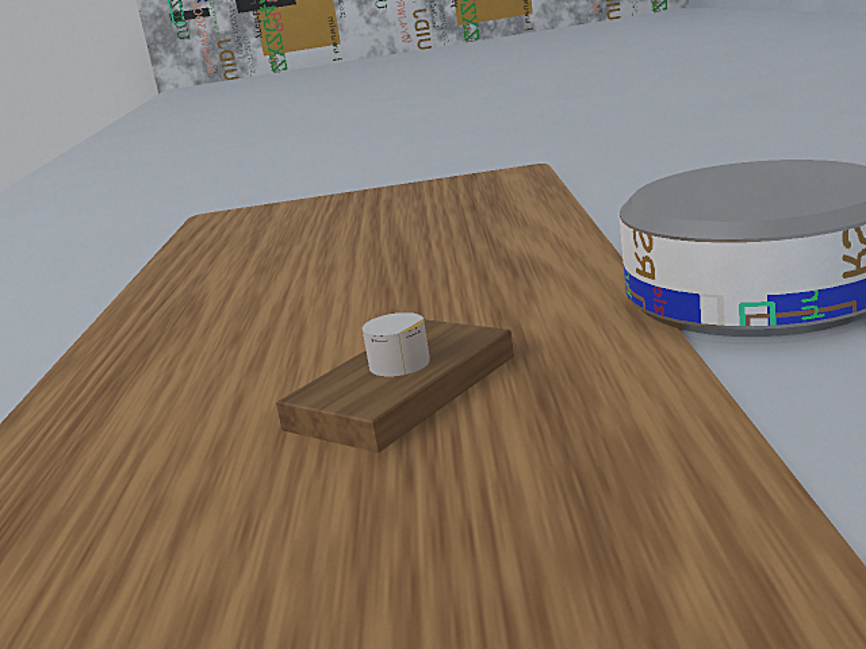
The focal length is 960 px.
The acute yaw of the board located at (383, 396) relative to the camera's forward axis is 40 degrees.
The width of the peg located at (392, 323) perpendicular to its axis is 2 cm.
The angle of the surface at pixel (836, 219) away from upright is 45 degrees.
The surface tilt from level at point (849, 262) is 90 degrees.
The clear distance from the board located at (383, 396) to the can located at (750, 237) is 4 cm.
